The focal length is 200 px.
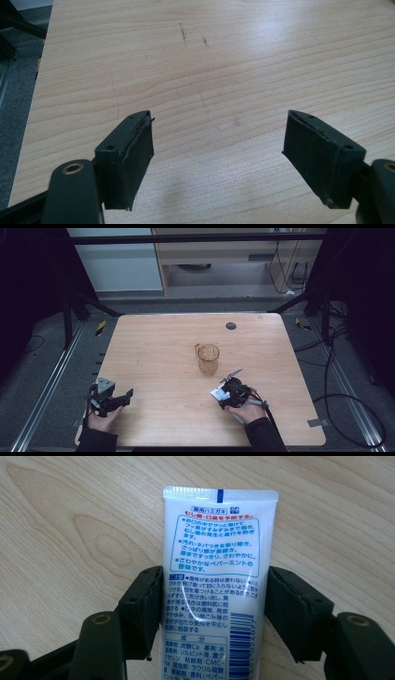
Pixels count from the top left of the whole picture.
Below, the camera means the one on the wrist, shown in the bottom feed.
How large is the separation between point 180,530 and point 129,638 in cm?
4.9

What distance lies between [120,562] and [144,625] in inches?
2.22

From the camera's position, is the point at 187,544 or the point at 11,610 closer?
the point at 187,544

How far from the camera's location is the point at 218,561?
84 millimetres

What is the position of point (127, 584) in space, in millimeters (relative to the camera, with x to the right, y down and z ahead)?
(-38, 9, 113)

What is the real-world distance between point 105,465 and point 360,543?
153mm

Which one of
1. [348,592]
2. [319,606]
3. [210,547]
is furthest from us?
[348,592]

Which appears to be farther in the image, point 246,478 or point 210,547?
point 246,478

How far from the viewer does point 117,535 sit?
0.12 metres

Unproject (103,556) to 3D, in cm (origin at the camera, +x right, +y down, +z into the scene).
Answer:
(-5.3, -0.7, 11.6)

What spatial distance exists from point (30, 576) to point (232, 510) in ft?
0.39

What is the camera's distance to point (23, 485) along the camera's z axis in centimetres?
12.3

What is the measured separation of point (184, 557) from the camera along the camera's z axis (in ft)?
0.28

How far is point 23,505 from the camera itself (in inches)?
4.79

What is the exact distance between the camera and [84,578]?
115 millimetres

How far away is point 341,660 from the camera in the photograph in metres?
0.06

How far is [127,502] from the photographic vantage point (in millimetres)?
118
